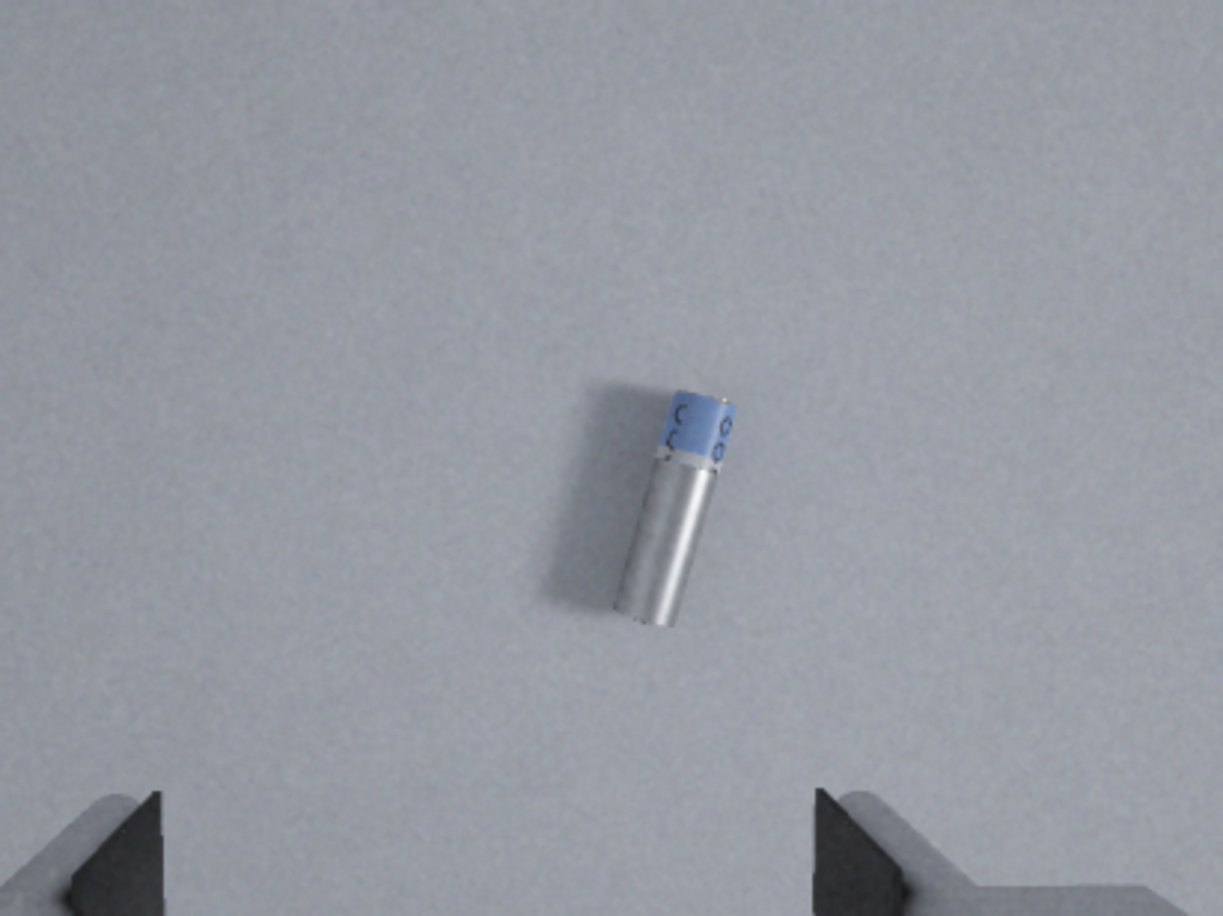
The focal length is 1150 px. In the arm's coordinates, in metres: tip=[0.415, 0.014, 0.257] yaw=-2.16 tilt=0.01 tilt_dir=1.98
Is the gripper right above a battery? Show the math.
Battery: at (673, 507)
Spot straight below the gripper: (492, 618)
Error right in the image ≈ 0.050 m
Error up in the image ≈ 0.035 m
Image right, in the arm's axes = (cos(yaw), sin(yaw)) = (cos(-2.16), sin(-2.16)) = (-0.556, -0.831)
Image up, in the arm's axes = (-sin(yaw), cos(yaw)) = (0.831, -0.556)
Move = error right * image right + error up * image up = 0.050 * (-0.556, -0.831) + 0.035 * (0.831, -0.556) = (0.001, -0.061) m
Target = tip + move = (0.415, 0.014) + (0.001, -0.061) = (0.416, -0.047) m
Distance to move = sqrt(0.001^2 + (-0.061)^2) = 0.061 m
Lined up (within 0.02 m)? 0.061 >= 0.02, so no
